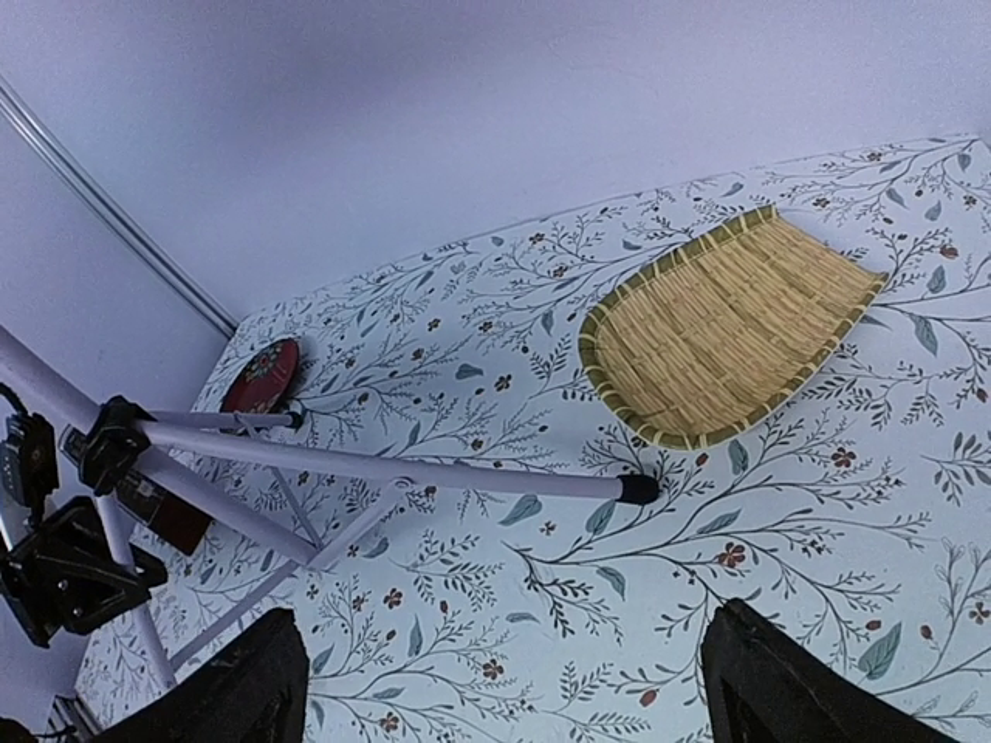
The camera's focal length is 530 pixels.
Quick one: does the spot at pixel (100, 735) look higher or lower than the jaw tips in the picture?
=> Lower.
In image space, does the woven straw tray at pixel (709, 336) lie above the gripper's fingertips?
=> Yes.
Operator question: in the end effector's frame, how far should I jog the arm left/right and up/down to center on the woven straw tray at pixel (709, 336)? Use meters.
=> 0.154 meters right / 0.046 meters down.
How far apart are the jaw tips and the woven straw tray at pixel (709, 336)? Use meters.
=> 0.319 meters.
